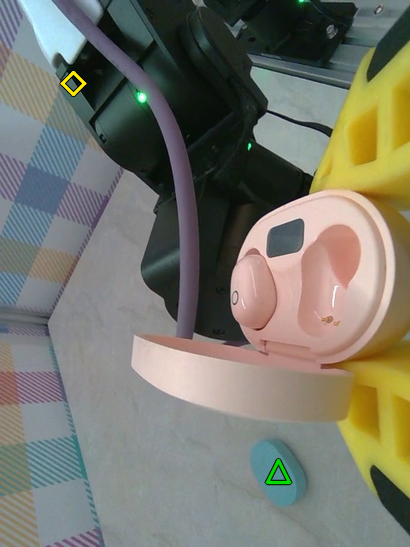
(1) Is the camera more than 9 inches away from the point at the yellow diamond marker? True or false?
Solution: False.
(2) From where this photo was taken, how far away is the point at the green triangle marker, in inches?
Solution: 12.4
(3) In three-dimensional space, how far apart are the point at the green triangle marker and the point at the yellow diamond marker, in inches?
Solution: 13.6
